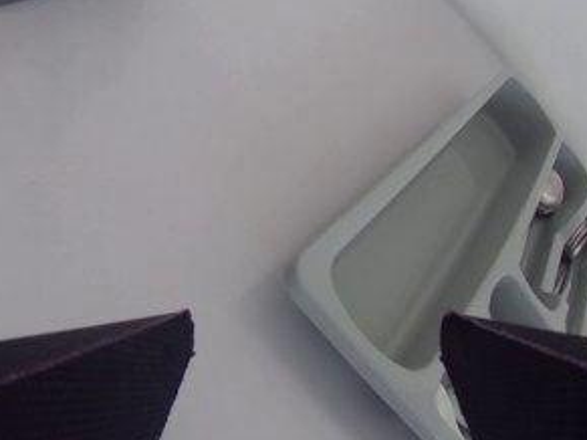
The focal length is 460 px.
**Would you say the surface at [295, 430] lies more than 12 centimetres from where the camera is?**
Yes

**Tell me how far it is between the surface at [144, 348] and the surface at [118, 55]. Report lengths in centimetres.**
21.1 centimetres

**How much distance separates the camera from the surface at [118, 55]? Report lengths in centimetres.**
24.1 centimetres

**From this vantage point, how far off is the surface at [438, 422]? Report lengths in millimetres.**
199 millimetres

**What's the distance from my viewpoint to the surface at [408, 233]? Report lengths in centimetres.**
29.5 centimetres

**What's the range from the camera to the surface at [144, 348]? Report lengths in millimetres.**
83 millimetres

